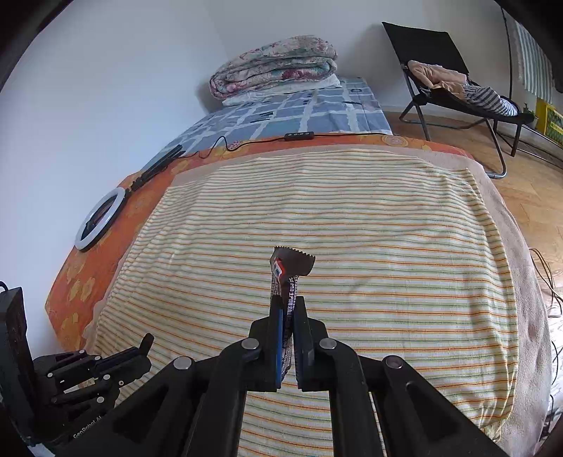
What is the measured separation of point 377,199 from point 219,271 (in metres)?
0.220

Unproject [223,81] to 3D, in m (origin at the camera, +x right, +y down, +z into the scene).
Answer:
(-0.349, -0.953, 0.966)

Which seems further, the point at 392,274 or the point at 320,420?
the point at 392,274

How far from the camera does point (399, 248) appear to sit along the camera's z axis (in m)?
0.212

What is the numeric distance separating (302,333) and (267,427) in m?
0.127

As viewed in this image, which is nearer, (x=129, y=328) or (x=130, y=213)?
(x=129, y=328)

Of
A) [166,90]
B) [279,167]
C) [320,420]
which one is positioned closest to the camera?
[320,420]

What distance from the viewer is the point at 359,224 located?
245 millimetres

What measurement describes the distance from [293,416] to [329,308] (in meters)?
0.105

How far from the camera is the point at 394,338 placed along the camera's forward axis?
160 mm

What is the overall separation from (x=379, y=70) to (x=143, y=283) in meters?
1.774

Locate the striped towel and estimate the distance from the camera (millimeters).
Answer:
[352,228], 244 millimeters

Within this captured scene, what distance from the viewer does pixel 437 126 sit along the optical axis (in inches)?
41.68

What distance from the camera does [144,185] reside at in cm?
55.0

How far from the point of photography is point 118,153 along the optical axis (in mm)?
667

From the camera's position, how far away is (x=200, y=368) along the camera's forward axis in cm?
6.8

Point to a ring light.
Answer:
[100,221]

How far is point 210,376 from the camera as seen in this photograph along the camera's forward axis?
2.59 inches

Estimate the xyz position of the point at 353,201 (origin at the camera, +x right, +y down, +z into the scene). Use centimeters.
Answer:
(9.1, -5.6, 26.9)
